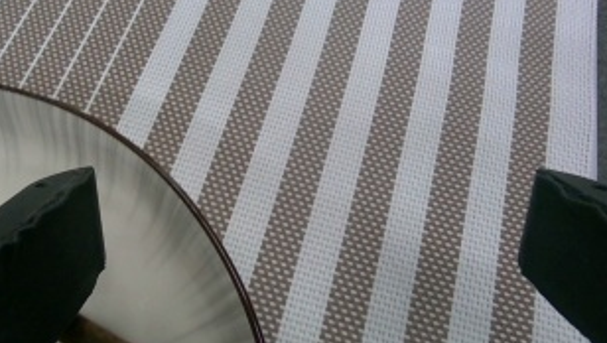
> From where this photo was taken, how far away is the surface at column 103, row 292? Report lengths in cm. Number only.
11.0
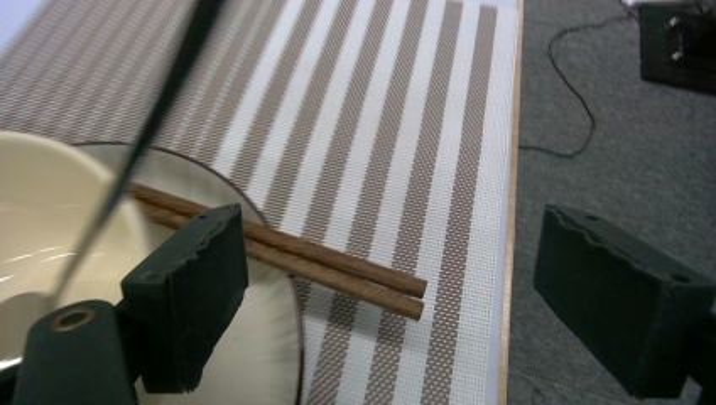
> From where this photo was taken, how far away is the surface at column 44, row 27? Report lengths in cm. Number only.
22.7
